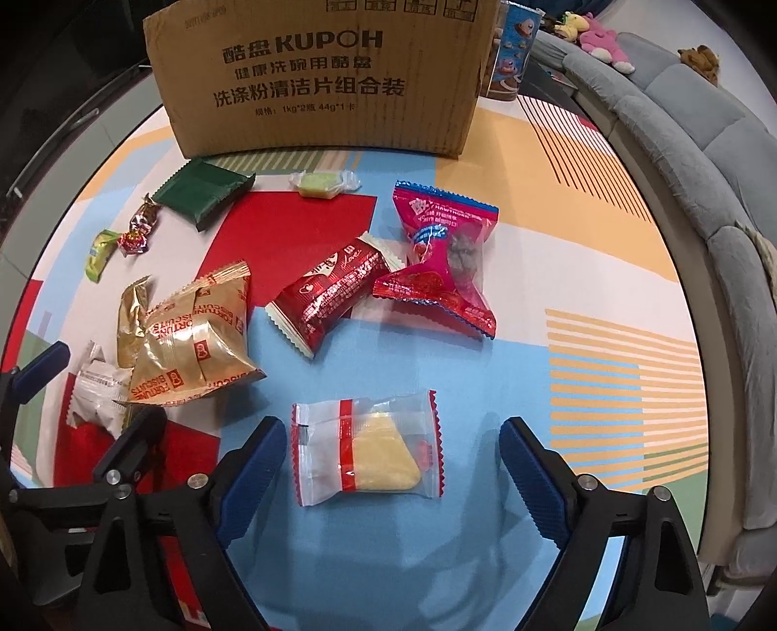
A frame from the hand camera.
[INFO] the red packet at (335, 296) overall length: 5.8 cm.
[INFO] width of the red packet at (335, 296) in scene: 2.5 cm.
